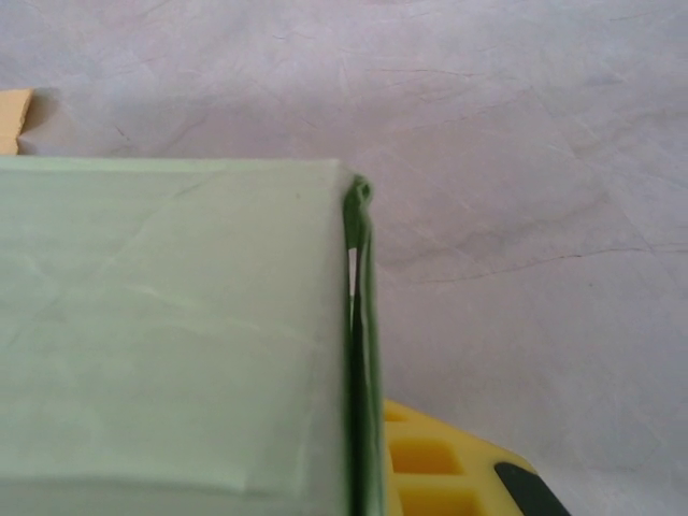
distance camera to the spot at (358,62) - 22 cm
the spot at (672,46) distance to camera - 17 cm
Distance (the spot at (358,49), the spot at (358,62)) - 1 cm
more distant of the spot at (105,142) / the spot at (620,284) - the spot at (105,142)
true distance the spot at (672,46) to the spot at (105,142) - 31 cm
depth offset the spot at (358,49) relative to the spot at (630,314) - 8 cm
